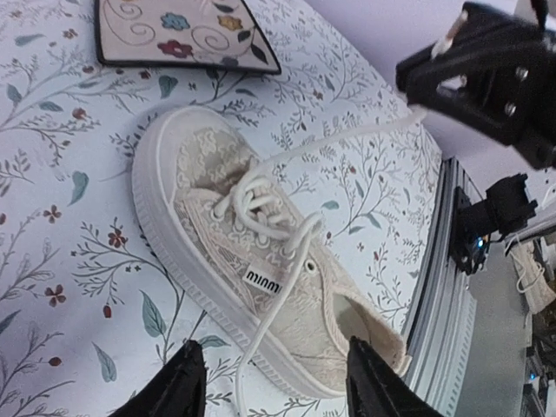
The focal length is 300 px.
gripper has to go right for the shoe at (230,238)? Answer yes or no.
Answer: no
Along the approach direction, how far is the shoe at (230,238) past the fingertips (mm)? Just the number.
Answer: 84
